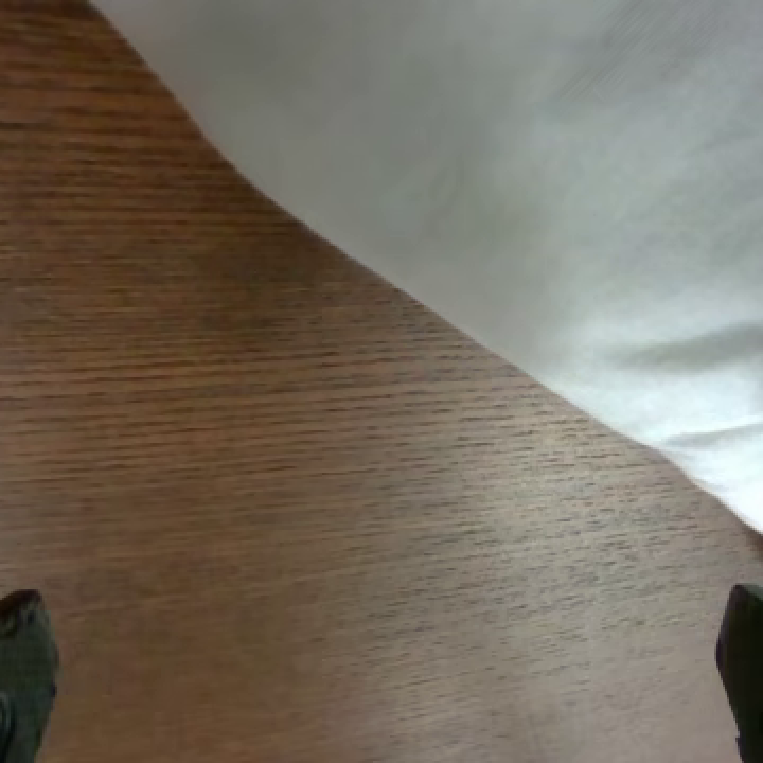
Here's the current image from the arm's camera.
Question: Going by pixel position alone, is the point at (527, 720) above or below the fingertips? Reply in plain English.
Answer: In the photo, the point at (527, 720) is below the fingertips.

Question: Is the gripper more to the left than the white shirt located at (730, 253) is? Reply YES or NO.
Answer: YES.

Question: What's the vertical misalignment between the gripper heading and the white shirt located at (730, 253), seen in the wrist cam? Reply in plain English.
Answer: 34 millimetres up in the wrist view.

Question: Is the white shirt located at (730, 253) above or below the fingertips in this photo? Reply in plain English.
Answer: In the photo, the white shirt located at (730, 253) is above the fingertips.

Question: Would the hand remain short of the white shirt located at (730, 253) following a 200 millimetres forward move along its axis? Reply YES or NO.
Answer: NO.

